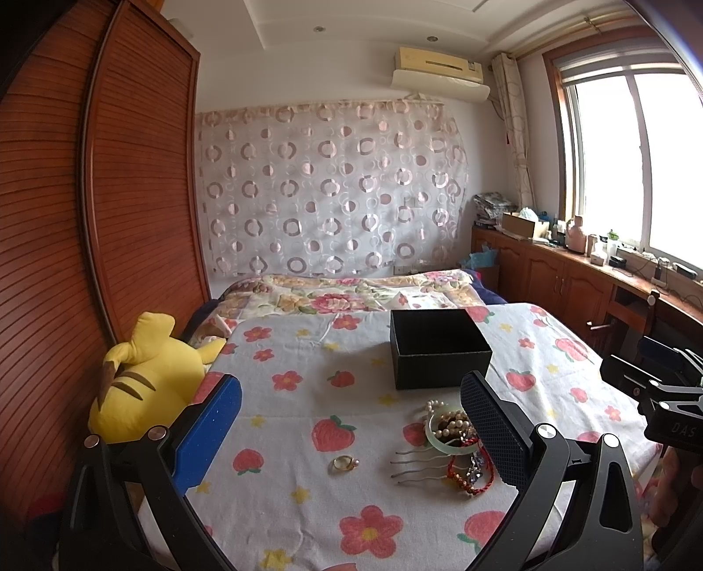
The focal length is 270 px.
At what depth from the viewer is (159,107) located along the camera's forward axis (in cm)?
66.3

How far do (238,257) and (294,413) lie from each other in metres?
2.08

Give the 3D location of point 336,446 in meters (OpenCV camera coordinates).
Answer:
(-0.015, 0.159, 0.259)

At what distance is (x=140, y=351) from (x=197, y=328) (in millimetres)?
475

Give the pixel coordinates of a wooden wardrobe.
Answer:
(88, 220)

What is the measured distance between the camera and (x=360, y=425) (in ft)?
0.95

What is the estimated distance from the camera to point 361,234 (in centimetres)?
218.6

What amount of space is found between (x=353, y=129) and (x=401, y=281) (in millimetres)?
1323

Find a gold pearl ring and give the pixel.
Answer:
(344,464)

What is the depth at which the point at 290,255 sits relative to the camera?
7.151 feet

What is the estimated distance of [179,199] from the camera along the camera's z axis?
980 mm

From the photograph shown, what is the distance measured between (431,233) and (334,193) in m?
0.89

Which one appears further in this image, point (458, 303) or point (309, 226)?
point (309, 226)

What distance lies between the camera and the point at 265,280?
1464 mm

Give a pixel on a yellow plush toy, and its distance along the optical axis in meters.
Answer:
[145,382], 0.454 meters

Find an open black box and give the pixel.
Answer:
(437,347)

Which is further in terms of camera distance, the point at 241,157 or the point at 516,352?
the point at 241,157

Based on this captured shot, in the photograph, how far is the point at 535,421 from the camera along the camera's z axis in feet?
0.83

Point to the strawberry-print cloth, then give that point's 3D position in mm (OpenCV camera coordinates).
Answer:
(308, 395), at (-56, 127, 337)

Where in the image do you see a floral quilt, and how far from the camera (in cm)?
[352, 294], 138.4 cm

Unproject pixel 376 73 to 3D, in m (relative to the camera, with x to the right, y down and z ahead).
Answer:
(0.219, -1.889, 1.667)

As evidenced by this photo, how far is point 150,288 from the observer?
782 mm

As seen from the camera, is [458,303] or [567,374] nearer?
[567,374]
